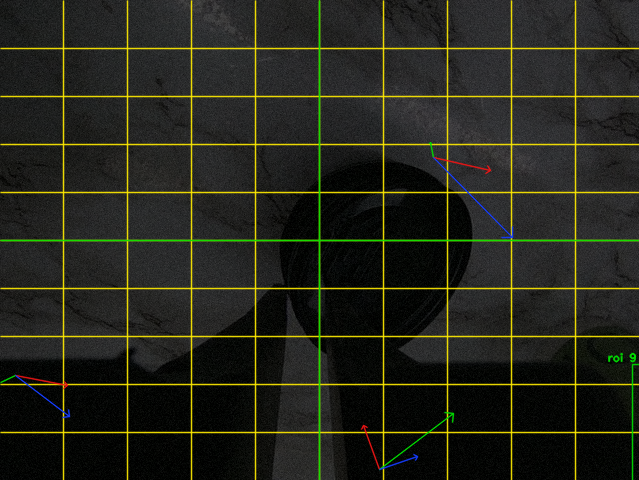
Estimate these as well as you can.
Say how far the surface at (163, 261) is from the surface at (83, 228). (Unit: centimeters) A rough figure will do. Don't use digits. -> Four centimetres.
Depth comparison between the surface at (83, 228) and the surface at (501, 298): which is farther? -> The surface at (501, 298).
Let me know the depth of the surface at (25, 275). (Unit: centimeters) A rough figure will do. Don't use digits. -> Twenty centimetres.
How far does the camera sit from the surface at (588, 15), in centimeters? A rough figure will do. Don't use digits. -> Eighteen centimetres.
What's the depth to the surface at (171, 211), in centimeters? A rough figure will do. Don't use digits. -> Nineteen centimetres.
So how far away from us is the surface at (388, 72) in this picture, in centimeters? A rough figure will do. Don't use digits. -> Eighteen centimetres.
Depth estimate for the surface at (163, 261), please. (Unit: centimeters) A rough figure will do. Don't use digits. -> Twenty centimetres.
